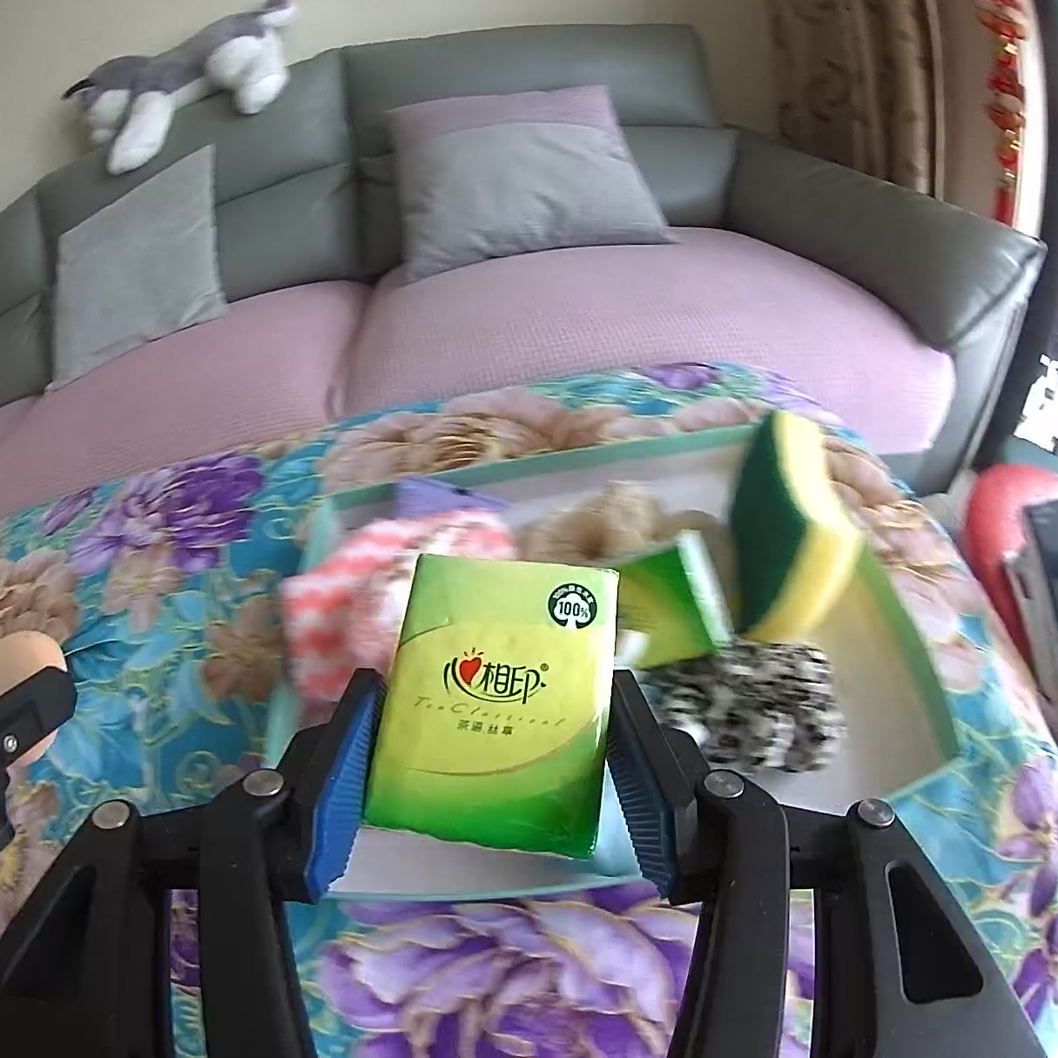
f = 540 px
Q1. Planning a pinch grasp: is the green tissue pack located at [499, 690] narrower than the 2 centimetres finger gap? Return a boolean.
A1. False

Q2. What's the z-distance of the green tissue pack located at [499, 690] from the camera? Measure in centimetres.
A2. 10.2 centimetres

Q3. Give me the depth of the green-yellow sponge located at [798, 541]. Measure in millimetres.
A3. 179 millimetres

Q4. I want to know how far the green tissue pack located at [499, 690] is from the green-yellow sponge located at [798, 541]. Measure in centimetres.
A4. 14.2 centimetres

